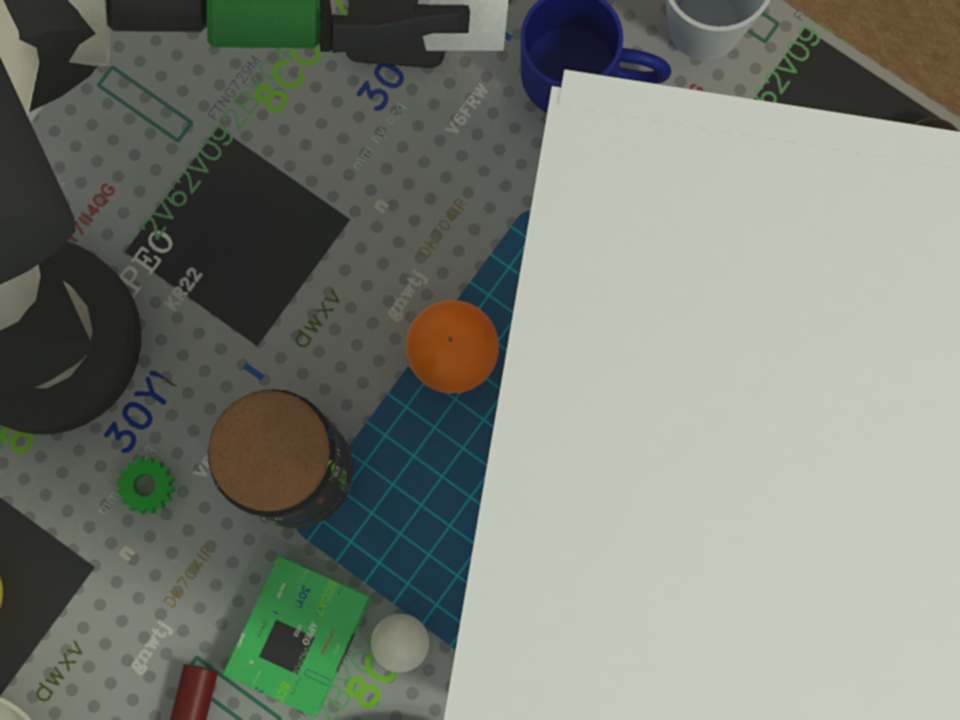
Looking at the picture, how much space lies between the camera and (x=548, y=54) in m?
1.375

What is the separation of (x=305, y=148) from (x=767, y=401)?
2.476ft

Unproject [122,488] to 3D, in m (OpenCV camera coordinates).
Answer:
(-0.251, 0.090, 1.329)

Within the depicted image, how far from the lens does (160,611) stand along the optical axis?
4.356ft

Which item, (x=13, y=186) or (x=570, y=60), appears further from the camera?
(x=570, y=60)

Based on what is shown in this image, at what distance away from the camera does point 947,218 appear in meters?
0.682

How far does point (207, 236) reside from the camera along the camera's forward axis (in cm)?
136.6

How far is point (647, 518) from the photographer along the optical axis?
66.9cm

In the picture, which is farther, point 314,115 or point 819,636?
point 314,115

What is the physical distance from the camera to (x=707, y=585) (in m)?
0.665

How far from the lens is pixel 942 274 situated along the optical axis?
2.228 feet

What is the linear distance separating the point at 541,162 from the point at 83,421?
71.9 centimetres

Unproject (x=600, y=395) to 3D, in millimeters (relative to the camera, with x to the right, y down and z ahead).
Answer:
(43, 13, 676)

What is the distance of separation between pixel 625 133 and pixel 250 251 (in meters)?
0.708

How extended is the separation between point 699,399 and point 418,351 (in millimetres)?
633

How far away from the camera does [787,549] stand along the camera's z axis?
66.6cm

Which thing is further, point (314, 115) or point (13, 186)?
point (314, 115)
